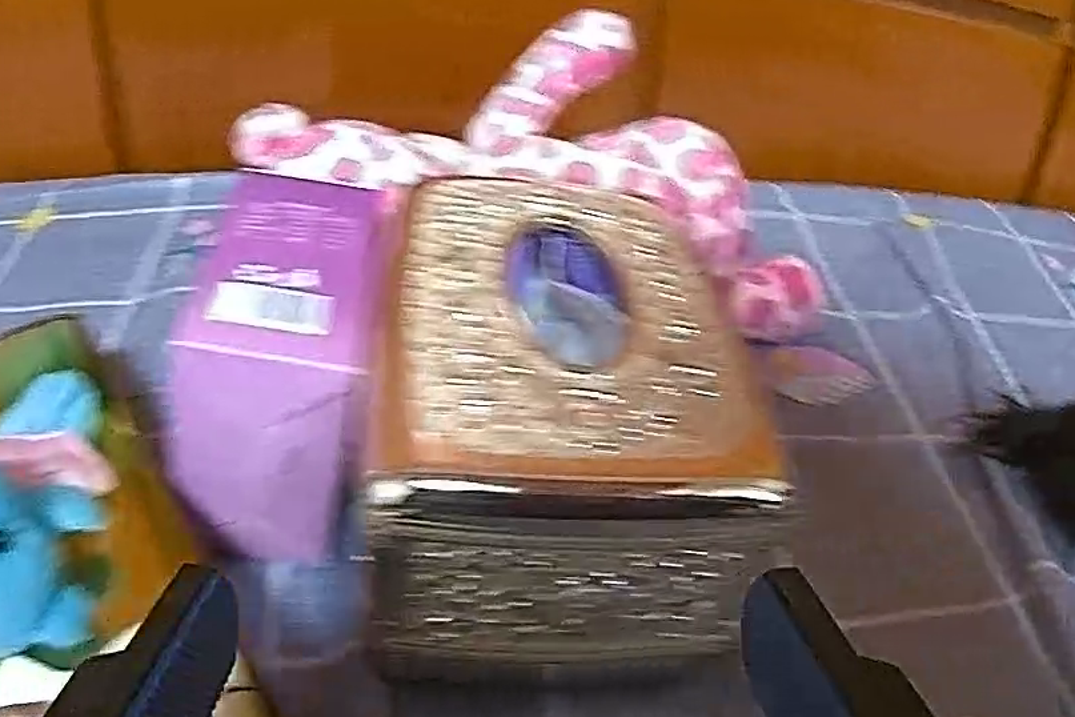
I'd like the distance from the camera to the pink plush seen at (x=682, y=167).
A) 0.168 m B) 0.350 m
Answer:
B
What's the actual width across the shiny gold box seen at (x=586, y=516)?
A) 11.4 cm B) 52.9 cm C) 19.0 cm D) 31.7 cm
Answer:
A
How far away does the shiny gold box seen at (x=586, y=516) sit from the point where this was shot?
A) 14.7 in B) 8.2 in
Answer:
B
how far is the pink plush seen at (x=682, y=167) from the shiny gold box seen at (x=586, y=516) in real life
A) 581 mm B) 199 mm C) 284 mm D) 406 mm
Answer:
B
